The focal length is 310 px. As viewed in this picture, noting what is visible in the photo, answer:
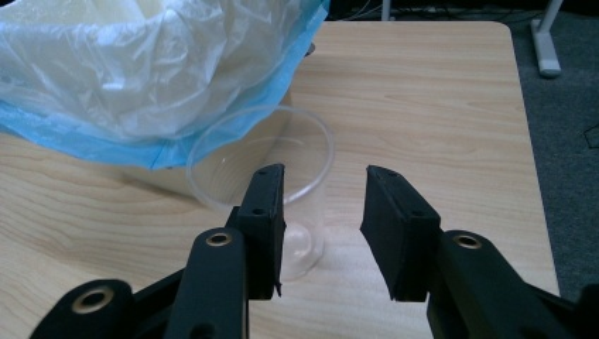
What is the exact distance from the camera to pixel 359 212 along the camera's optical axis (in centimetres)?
22.5

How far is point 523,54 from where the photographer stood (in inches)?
55.09

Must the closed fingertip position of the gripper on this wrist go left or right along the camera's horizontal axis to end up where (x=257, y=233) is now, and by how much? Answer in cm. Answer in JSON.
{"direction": "left", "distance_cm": 1.9}

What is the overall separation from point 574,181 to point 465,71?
926 mm

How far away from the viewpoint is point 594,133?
1.045 meters

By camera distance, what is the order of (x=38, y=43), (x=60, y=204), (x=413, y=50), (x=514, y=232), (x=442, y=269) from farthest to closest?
(x=413, y=50), (x=60, y=204), (x=514, y=232), (x=38, y=43), (x=442, y=269)

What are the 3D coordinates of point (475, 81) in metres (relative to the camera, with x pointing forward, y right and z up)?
(0.306, 0.177, 0.088)

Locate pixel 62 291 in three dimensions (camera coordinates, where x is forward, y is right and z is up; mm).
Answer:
(219, -170, -88)

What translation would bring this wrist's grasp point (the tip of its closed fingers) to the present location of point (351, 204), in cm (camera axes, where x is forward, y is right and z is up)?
(11.9, 3.0, -2.0)

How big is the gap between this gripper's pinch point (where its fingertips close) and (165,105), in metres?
0.090

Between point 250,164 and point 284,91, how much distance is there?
0.243 ft

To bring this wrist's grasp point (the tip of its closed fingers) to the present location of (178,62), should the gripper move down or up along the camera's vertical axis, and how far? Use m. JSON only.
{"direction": "up", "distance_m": 0.057}

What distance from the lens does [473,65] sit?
32.4 centimetres

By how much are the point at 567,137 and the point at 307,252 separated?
4.125ft

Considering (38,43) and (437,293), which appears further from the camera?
(38,43)

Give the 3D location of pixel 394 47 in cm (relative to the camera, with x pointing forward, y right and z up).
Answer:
(37.1, 11.6, 14.8)

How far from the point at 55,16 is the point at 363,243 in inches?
11.01

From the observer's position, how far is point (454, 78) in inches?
12.38

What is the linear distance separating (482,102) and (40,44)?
329 millimetres

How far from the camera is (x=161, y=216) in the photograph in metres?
0.251

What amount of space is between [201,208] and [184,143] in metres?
0.103

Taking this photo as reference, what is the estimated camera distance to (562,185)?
3.072 feet

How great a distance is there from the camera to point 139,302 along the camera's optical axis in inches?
2.37

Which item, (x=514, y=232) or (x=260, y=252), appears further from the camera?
(x=514, y=232)

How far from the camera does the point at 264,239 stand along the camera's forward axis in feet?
0.243

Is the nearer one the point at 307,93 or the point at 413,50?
the point at 307,93

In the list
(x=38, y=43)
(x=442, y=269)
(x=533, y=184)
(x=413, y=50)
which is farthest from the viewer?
(x=413, y=50)
